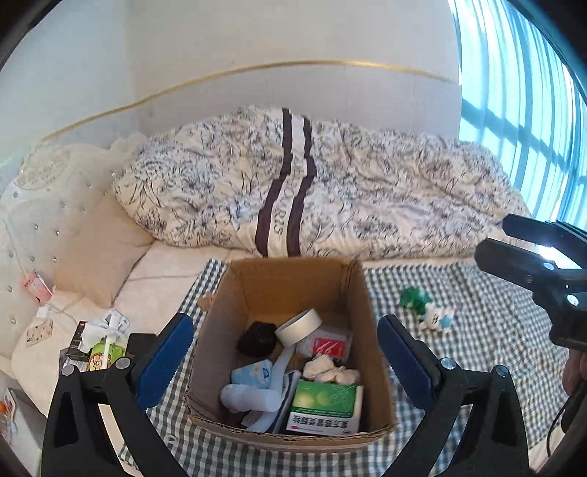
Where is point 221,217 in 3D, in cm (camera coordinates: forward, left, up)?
(60.3, 17.3, 9.6)

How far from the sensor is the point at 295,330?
0.343m

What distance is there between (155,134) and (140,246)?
98.2 centimetres

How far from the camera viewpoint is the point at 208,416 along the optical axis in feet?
0.753

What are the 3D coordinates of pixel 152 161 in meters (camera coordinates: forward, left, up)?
(0.642, 0.459, 0.314)

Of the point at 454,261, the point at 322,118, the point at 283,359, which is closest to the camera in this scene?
the point at 283,359

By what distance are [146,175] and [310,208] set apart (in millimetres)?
550

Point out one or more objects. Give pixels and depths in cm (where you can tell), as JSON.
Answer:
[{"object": "green checked cloth", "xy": [496, 330]}, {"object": "pale blue tissue pack", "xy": [252, 372], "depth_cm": 31.7}, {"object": "open cardboard box", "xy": [293, 283], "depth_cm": 39.3}, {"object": "small green toy", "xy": [412, 296], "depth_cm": 41.8}, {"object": "green pouch", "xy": [100, 355]}, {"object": "floral quilt", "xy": [330, 197], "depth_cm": 67.6}]

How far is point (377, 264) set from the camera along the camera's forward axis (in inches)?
21.28

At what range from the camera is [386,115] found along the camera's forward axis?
95.6cm

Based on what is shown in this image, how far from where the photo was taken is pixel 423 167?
0.678m

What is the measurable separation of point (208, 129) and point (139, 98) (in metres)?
0.923

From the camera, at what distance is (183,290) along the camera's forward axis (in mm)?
529

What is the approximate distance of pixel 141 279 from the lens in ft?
1.873

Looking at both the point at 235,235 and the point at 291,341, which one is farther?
the point at 235,235

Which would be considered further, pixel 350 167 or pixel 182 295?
pixel 350 167

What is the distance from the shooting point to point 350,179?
0.745 m

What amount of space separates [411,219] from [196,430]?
2.239ft
